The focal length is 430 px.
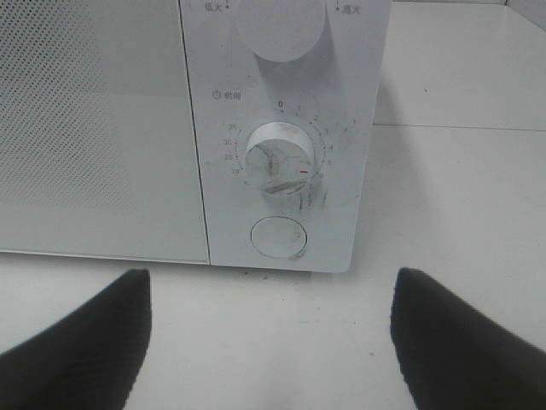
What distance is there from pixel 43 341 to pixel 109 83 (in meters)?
0.167

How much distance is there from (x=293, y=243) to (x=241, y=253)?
0.036 metres

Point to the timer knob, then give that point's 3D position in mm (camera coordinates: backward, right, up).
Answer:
(281, 159), at (-215, 5, 15)

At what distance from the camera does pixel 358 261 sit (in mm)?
317

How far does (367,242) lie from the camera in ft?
1.100

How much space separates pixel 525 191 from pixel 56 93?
386 millimetres

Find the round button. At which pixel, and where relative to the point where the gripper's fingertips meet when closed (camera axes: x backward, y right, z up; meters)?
(278, 238), offset (-0.149, 0.003, -0.001)

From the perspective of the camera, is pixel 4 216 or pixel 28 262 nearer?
pixel 4 216

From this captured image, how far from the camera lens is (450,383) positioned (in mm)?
90

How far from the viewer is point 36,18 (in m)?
0.203

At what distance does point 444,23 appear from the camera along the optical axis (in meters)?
0.836

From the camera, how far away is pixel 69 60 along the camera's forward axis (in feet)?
0.702

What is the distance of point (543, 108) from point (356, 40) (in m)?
0.451

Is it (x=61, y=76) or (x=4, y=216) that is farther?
(x=4, y=216)

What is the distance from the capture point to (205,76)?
21.1cm

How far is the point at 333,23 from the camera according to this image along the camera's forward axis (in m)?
0.191

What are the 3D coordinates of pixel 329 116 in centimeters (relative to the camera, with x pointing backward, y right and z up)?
(-21.7, 2.9, 3.7)

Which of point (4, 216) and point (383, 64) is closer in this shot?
point (4, 216)

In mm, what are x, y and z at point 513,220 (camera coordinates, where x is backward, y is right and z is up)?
(-359, 200, -27)
